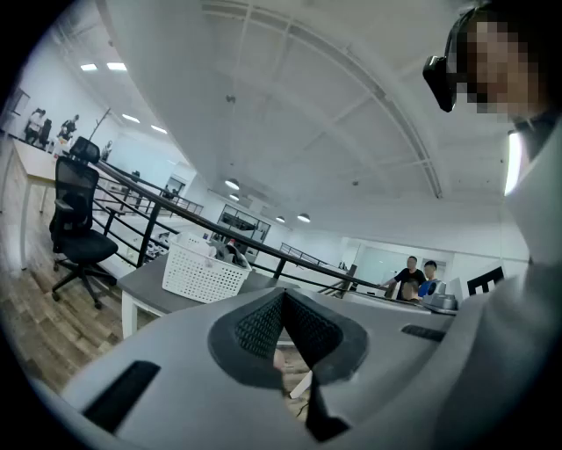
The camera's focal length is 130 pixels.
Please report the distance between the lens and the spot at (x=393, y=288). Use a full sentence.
Along the camera's viewing axis, the spot at (x=393, y=288) is 2.51 m out.
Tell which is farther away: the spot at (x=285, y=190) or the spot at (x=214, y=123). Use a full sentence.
As for the spot at (x=285, y=190) and the spot at (x=214, y=123), the farther away is the spot at (x=285, y=190).
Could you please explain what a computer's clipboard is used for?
A clipboard temporarily holds copied or cut content so that it can be pasted elsewhere.
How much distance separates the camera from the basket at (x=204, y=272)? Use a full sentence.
In camera coordinates, the basket at (x=204, y=272) has a depth of 0.46 m.
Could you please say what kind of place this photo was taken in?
A bright indoor workspace
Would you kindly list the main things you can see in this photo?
I can see a gripper, a basket with items in it, an office chair, tables, a railing, ceiling lights and some people.
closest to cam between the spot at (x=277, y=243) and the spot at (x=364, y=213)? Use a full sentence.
Comparing the spot at (x=277, y=243) with the spot at (x=364, y=213), the nearer to the camera is the spot at (x=364, y=213).
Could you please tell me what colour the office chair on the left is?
The office chair is black.
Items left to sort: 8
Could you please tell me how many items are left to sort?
8 items
